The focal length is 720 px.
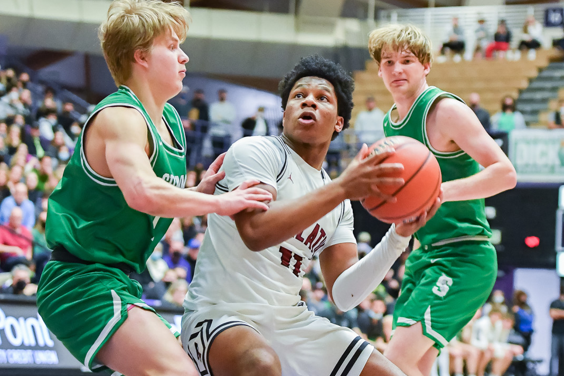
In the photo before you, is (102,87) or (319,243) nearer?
(319,243)

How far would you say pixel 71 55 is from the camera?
1905 centimetres

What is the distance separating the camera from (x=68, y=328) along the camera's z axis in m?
2.97

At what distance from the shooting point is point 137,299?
9.89 feet

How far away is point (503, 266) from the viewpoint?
13.6 meters

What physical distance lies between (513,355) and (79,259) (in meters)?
10.5

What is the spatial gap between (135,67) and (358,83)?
16.0 metres

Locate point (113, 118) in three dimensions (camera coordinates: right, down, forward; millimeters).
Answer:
(-686, -285, 2937)

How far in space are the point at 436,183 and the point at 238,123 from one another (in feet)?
53.9

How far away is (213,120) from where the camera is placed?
52.1ft

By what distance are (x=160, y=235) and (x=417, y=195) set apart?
1.20 m

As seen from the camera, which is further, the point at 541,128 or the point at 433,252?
the point at 541,128

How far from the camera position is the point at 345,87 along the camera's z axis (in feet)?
11.8

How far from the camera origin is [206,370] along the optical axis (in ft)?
9.93

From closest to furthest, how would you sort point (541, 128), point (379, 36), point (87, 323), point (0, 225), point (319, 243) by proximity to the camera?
point (87, 323) < point (319, 243) < point (379, 36) < point (0, 225) < point (541, 128)

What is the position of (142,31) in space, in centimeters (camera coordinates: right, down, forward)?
(-61, -68, 316)

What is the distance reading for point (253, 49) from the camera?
19913 millimetres

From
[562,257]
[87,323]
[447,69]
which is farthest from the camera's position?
[447,69]

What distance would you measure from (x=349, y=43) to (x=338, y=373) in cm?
1749

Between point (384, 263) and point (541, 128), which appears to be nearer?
point (384, 263)

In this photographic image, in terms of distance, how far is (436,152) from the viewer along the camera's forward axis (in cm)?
404

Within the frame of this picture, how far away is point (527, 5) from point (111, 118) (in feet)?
65.6

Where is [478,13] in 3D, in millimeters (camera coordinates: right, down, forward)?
(5366, -4773, 19714)
